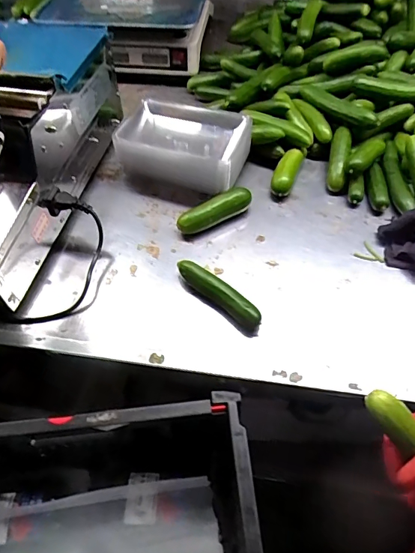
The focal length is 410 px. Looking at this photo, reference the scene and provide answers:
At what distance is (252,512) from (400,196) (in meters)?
0.490

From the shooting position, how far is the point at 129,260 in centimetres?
59.2

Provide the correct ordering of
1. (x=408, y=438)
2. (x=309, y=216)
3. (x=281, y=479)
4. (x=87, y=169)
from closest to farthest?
(x=408, y=438), (x=309, y=216), (x=87, y=169), (x=281, y=479)

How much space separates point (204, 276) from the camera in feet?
1.804

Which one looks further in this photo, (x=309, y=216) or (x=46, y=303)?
(x=309, y=216)

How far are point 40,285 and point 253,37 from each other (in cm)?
73.3

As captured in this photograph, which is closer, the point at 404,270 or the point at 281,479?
the point at 404,270

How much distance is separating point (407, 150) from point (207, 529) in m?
0.613

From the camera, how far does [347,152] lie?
0.659 m

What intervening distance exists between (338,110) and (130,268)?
442 millimetres

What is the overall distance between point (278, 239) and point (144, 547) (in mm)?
448

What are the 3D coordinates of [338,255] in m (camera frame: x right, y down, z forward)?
(0.187, -0.031, 0.594)

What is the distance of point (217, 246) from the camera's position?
607 mm

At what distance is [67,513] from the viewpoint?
52.7cm

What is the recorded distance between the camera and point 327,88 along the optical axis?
2.434ft

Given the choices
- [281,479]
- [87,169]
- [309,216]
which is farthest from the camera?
[281,479]

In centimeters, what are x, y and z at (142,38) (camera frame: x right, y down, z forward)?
(-13.2, -48.4, 84.4)

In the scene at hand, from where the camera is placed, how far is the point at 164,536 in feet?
1.698

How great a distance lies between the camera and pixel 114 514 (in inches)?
20.79

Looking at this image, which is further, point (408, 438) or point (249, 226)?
point (249, 226)

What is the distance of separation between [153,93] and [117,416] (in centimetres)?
71.3

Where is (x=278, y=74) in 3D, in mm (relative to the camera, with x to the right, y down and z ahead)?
(131, -372, 765)

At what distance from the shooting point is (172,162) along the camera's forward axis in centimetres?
63.8
